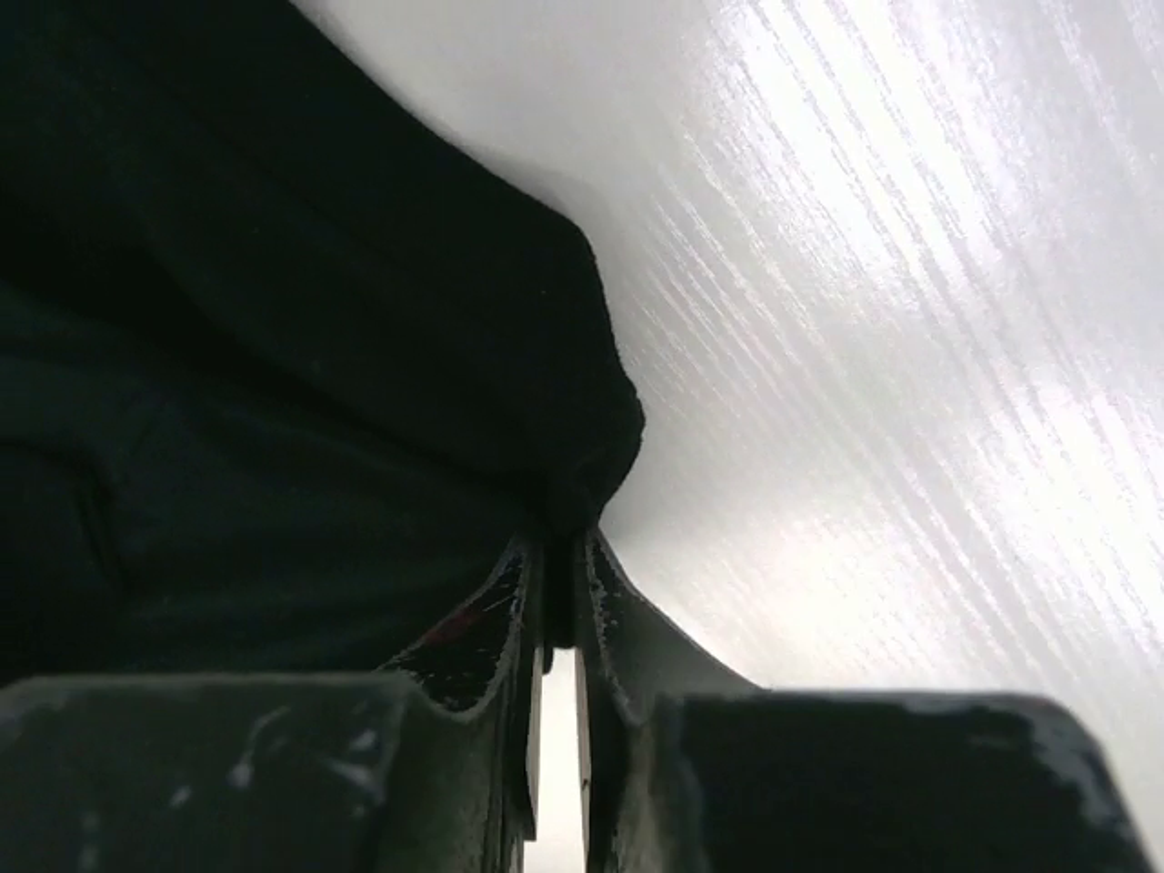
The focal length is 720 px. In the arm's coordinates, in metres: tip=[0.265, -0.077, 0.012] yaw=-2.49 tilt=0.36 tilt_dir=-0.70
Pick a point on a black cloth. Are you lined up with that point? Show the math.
Black cloth: at (310, 359)
Where the gripper would land: (568, 513)
Gap right in the picture: about -0.053 m
Gap up in the picture: about 0.034 m
Picture right, in the arm's axes = (cos(yaw), sin(yaw)) = (cos(-2.49), sin(-2.49)) = (-0.795, -0.606)
Picture up, in the arm's axes = (-sin(yaw), cos(yaw)) = (0.606, -0.795)
Move = gap right * picture right + gap up * picture up = -0.053 * (-0.795, -0.606) + 0.034 * (0.606, -0.795) = (0.063, 0.005) m
New position = tip + move = (0.265, -0.077) + (0.063, 0.005) = (0.328, -0.072) m
Length of the move = sqrt(0.063^2 + 0.005^2) = 0.063 m
Lined up (within 0.02 m)? 0.063 >= 0.02, so no
